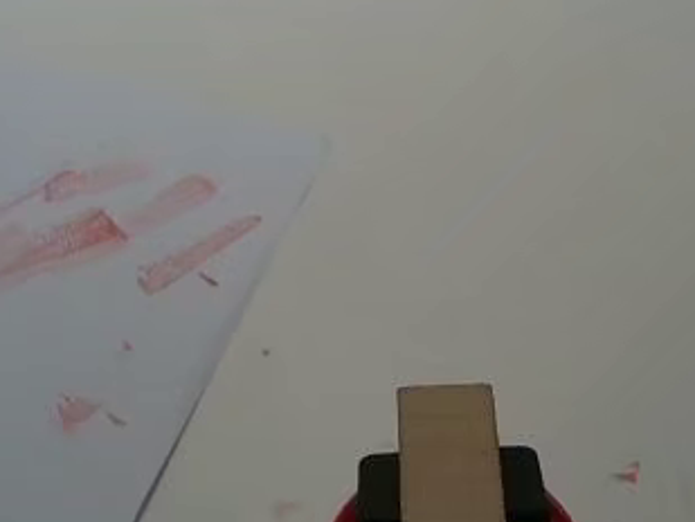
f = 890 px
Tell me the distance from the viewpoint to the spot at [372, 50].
Roughly 325 millimetres
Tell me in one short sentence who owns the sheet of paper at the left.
I can't tell from the photo who owns the paper.
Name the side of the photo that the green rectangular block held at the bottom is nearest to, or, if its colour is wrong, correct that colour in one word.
Tan
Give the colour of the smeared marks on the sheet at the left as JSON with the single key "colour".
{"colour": "red"}
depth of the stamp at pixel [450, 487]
Roughly 145 millimetres
